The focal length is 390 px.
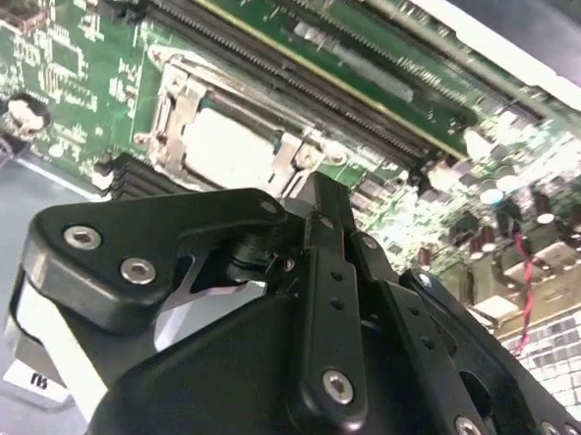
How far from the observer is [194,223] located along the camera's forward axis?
0.306 feet

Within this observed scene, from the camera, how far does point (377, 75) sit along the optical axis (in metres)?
0.139

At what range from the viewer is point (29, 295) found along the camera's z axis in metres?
0.075

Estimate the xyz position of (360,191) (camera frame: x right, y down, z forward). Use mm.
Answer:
(34, -13, 192)

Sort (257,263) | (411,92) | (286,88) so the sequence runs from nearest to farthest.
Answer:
(257,263), (411,92), (286,88)

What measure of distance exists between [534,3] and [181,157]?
6.87 inches

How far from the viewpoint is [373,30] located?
143 mm

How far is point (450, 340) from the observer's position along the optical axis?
0.105 meters

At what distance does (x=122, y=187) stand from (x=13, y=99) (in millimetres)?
73

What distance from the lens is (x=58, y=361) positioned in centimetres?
7.4

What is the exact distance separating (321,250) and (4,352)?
7.32 inches

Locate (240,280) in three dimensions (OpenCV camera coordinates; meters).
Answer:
(-0.014, 0.018, 0.111)

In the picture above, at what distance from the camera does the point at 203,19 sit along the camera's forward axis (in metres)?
0.158

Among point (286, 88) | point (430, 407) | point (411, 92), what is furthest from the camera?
point (286, 88)

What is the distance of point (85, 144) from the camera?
0.771 ft

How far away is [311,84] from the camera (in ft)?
0.539

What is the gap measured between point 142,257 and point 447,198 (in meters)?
0.155

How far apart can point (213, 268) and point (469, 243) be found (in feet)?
0.469

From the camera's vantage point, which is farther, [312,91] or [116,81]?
[116,81]

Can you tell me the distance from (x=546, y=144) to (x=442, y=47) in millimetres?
64

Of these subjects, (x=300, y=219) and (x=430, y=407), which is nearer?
(x=430, y=407)

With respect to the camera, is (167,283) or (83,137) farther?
(83,137)

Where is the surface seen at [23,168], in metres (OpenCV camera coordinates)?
(-0.172, -0.032, 0.250)
